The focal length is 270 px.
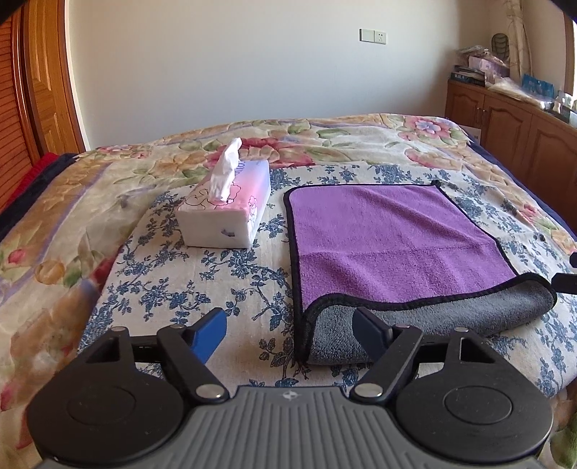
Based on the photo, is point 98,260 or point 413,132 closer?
point 98,260

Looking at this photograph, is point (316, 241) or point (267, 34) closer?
point (316, 241)

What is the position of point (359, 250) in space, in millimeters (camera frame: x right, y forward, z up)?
(76, 295, -1)

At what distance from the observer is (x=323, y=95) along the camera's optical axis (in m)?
1.389

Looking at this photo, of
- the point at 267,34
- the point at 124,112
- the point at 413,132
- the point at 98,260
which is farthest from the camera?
the point at 124,112

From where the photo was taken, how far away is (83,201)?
450 millimetres

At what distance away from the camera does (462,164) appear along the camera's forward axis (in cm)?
58.1

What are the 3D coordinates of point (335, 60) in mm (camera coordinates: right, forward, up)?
(253, 1252, 1093)

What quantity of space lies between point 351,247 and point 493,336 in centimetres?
18.6

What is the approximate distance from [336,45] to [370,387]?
1.669 metres

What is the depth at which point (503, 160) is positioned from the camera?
3.413 ft

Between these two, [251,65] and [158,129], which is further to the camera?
[158,129]

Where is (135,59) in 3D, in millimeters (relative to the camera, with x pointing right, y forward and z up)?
(-908, 1070, 1113)

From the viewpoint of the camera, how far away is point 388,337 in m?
0.103

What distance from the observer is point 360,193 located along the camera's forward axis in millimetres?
402

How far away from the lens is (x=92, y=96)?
3.730ft

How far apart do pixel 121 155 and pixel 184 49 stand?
3.097 ft

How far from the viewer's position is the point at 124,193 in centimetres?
50.0

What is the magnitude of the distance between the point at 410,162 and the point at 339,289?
1.538 ft

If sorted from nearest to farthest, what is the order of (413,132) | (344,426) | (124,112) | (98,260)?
(344,426)
(98,260)
(413,132)
(124,112)

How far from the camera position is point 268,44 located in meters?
1.164

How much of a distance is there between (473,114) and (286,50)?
116.3 centimetres

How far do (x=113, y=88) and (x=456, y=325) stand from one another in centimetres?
188.1
